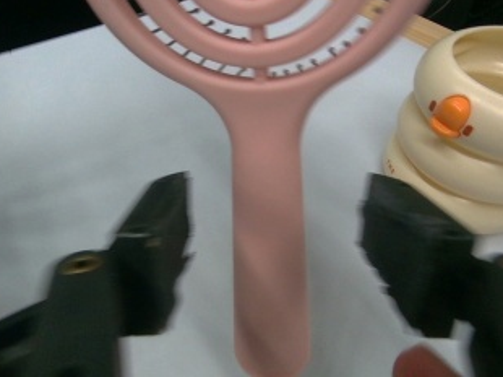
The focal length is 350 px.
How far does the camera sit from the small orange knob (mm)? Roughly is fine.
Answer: 175 millimeters
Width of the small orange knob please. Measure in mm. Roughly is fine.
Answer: 16 millimeters
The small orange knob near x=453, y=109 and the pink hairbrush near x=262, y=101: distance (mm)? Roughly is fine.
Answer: 126 millimeters
